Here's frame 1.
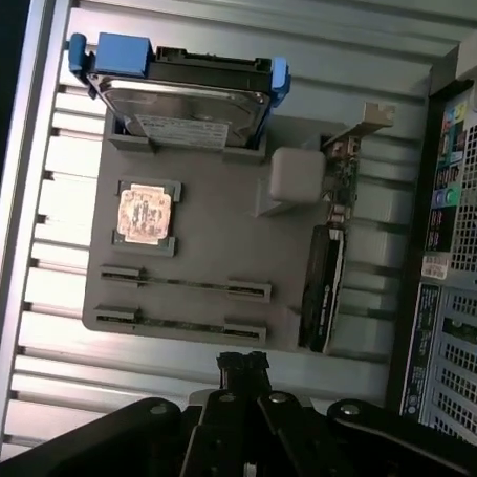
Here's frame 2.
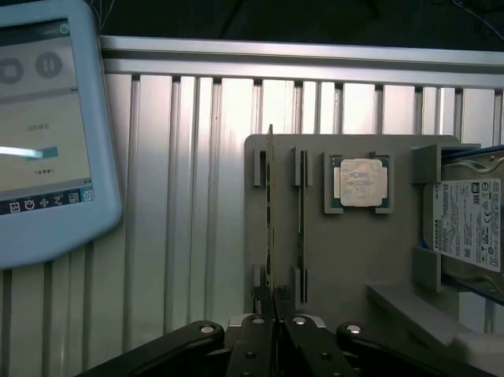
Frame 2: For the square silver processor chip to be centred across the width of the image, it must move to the left.
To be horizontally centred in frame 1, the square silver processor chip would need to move right.
